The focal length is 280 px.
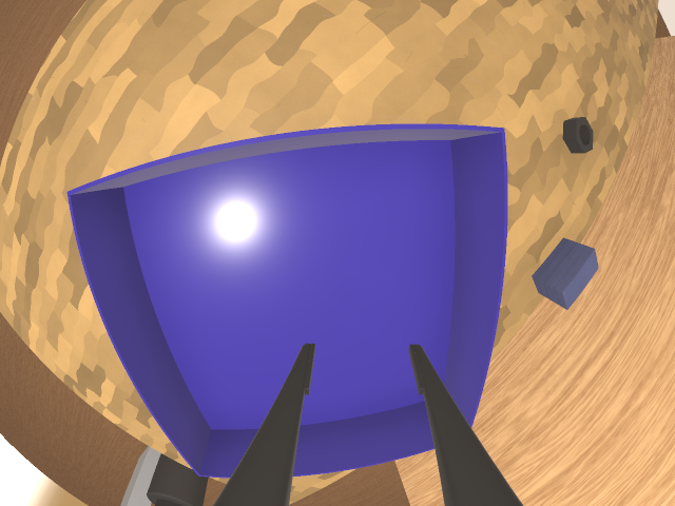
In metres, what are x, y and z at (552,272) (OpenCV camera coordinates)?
(0.193, 0.018, 0.199)

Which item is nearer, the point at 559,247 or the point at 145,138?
the point at 145,138

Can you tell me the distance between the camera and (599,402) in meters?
0.280

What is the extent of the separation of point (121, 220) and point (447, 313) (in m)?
0.251

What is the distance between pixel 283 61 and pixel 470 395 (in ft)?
0.899

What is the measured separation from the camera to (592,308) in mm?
401

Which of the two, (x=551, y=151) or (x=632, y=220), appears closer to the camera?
(x=551, y=151)

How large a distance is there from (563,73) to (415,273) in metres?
0.252

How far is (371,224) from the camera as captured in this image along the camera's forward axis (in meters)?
0.180

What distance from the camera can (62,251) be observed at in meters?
0.154

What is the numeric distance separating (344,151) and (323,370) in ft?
0.535

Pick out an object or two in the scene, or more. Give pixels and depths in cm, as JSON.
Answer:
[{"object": "nut", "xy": [574, 135], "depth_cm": 16.9}, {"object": "bin", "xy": [300, 273], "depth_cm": 18.3}, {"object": "block", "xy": [565, 272], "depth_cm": 18.6}]

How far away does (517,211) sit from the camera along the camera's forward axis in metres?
0.196

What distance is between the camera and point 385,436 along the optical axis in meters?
0.202

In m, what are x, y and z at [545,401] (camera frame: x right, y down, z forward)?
(0.401, 0.285, 0.377)

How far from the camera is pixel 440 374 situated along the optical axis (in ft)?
0.746

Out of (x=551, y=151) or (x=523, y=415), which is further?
(x=523, y=415)

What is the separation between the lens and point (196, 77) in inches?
5.54
